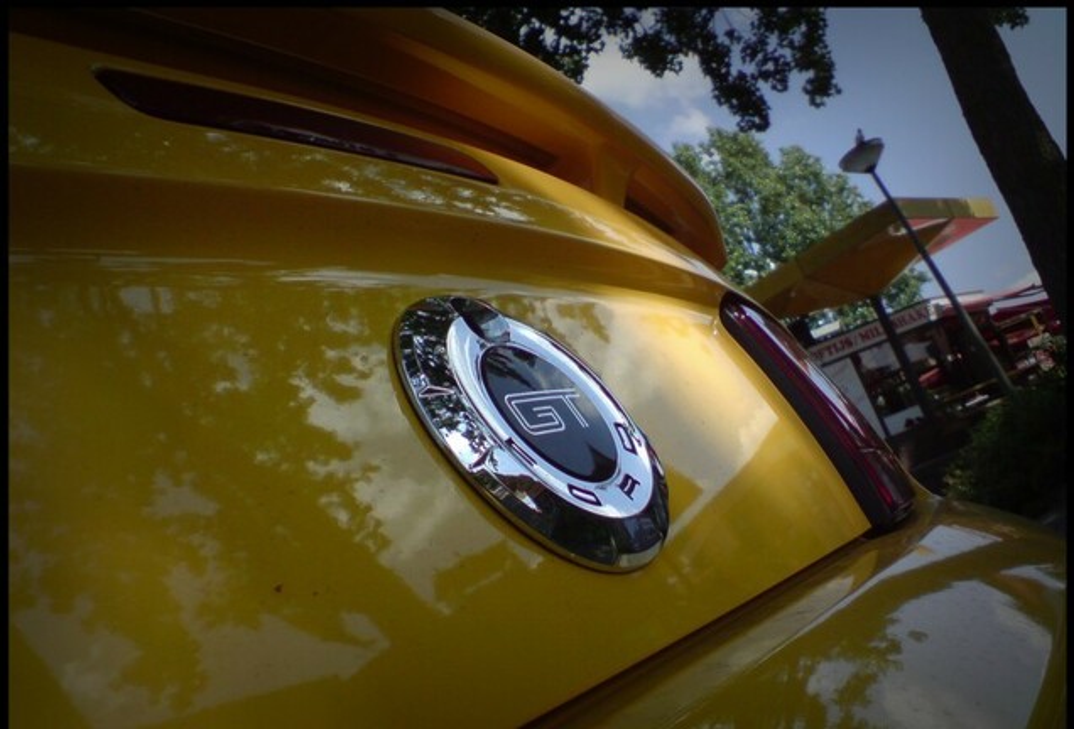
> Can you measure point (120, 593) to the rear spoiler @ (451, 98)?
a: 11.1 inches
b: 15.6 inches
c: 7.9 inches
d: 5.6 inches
b
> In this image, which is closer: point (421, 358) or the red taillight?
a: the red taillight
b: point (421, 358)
b
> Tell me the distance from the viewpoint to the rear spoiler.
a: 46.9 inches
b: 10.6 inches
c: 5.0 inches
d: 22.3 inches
d
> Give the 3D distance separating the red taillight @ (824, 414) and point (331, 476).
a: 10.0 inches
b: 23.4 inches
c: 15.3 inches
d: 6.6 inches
c
